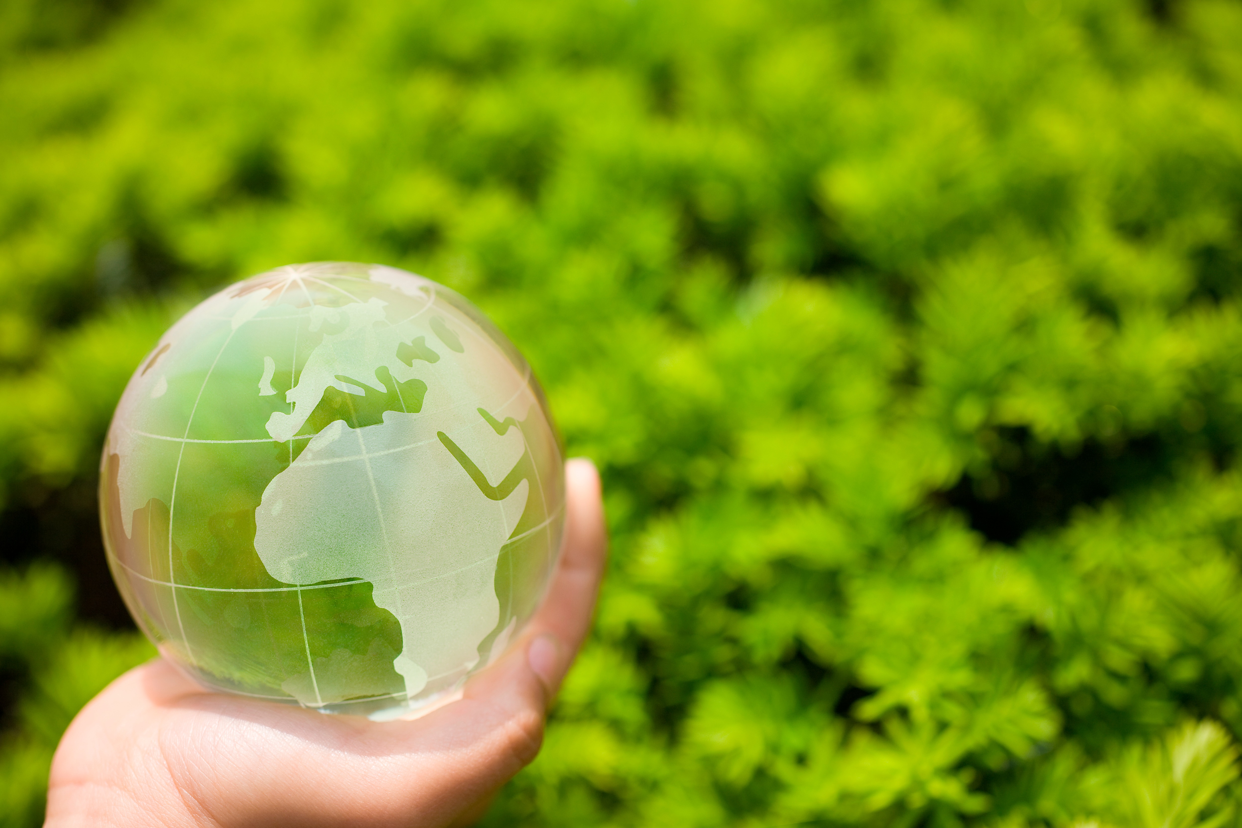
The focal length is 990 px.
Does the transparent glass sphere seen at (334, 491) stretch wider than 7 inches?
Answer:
no
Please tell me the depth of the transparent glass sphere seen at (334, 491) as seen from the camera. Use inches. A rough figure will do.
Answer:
about 6 inches
